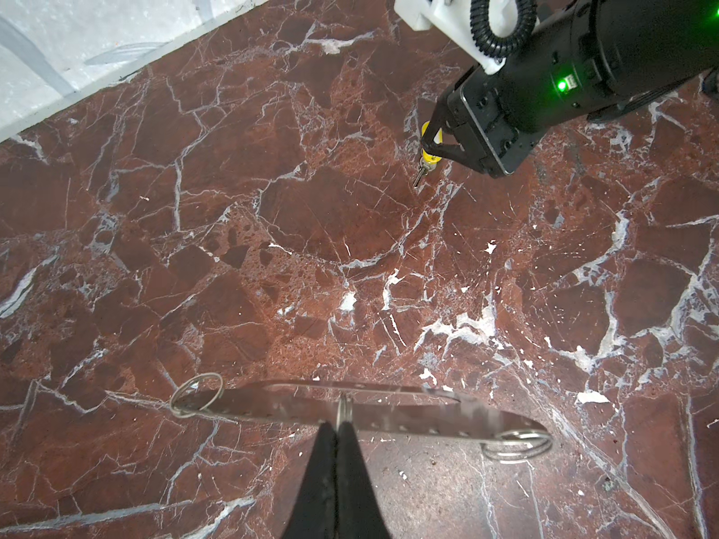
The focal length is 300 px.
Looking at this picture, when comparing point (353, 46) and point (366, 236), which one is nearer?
point (366, 236)

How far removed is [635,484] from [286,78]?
1.717ft

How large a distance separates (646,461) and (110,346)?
526mm

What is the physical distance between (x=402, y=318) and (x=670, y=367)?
25.3 cm

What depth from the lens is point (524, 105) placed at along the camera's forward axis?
0.658ft

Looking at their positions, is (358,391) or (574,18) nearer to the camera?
(574,18)

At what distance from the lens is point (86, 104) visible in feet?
1.152

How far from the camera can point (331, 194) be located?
33.5 centimetres

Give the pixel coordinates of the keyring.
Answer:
(432, 156)

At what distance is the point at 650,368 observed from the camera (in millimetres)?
309

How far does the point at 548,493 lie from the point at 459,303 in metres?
0.173

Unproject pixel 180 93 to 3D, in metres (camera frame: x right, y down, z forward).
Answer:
(-0.221, -0.202, 0.355)

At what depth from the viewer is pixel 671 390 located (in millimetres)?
306

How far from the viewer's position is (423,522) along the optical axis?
27.9 centimetres

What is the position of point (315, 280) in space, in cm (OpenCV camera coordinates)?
(-4.7, 1.1, 31.7)

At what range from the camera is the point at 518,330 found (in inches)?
12.30

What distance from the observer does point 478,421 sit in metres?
0.295

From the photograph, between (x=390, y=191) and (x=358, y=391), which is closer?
(x=358, y=391)
